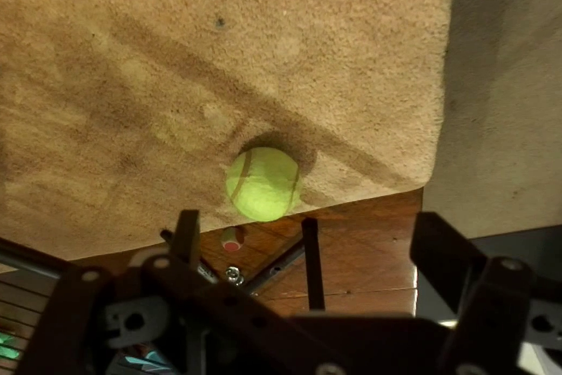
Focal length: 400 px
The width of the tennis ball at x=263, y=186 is 6 centimetres.
